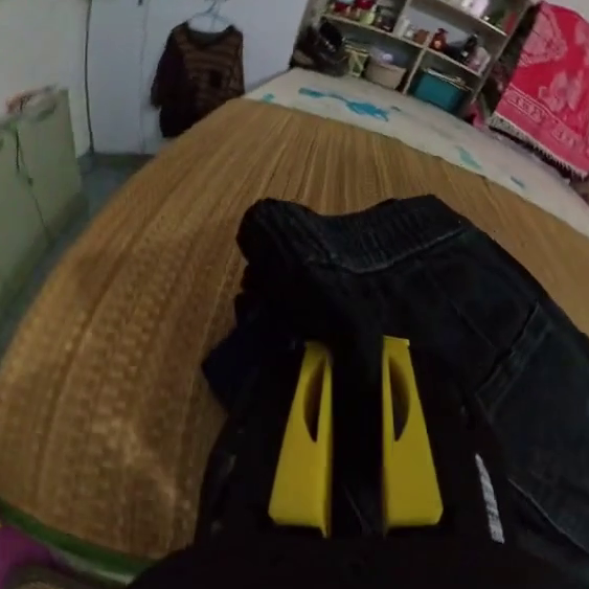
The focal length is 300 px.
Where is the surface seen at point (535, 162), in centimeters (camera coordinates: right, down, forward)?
(161.8, -102.9, 155.2)

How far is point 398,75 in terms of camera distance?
1773 millimetres

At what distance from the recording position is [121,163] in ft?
6.830

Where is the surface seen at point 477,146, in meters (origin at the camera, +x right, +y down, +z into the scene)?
(0.858, -0.779, 1.210)

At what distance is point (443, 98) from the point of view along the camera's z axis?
5.921 feet

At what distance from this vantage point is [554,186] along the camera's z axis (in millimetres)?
1290

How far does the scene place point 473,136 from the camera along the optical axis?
4.526 ft

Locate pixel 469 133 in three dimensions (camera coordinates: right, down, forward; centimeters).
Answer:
(94.6, -98.6, 140.9)

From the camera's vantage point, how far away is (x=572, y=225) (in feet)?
2.981

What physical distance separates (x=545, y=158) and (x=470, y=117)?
634 mm

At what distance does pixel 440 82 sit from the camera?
173.6cm

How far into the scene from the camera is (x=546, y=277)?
1.742ft

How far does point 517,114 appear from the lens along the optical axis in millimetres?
1448
